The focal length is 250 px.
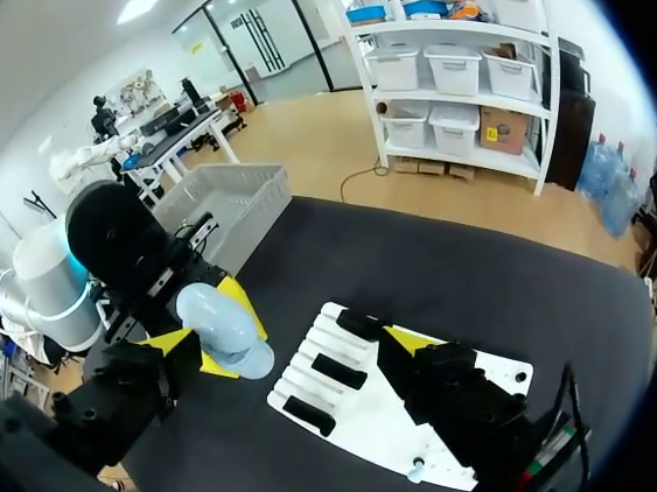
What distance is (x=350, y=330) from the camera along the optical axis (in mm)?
272

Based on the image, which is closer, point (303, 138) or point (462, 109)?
point (462, 109)

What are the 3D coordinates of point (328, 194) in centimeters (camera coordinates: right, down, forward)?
(0.3, -35.8, 168.1)

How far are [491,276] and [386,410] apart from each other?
217mm

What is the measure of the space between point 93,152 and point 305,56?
3058mm

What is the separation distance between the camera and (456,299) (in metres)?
0.284

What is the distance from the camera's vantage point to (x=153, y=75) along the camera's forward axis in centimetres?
259.7

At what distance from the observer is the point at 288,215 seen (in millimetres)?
469

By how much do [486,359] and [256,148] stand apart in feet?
9.151

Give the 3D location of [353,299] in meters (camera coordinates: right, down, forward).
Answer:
(0.034, 0.071, 0.329)

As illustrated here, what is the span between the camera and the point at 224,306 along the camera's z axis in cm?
10.7

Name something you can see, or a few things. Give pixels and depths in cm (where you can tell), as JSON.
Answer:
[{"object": "white shelf rack", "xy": [459, 28]}, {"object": "tan wood floor", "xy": [323, 135], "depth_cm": 224.9}]

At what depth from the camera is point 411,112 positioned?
135.3cm

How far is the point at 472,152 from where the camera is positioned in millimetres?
1251

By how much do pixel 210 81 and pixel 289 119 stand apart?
2289mm

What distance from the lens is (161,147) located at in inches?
53.00

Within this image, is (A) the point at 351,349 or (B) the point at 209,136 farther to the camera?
(B) the point at 209,136

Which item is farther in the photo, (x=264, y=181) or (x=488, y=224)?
(x=488, y=224)
